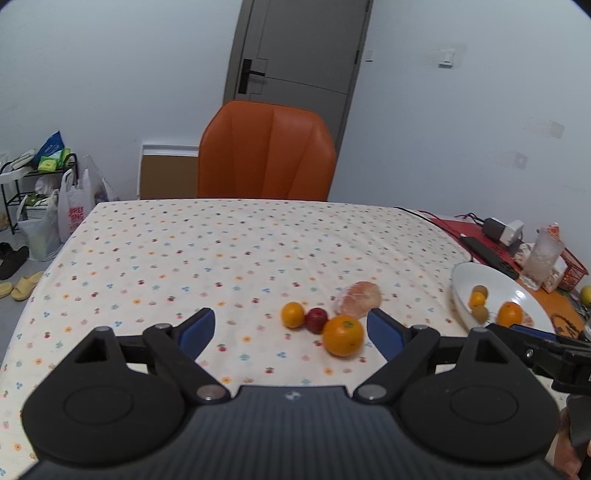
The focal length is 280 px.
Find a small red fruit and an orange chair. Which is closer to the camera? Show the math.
Small red fruit: at (317, 319), depth ~ 25.1 cm
Orange chair: at (267, 151), depth ~ 94.7 cm
Compare the depths: 25.1 < 94.7
Closer: small red fruit
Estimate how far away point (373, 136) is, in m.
1.544
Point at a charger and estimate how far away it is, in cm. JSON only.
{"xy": [504, 228], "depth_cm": 55.6}
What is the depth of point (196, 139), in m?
1.599
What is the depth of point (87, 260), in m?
0.268
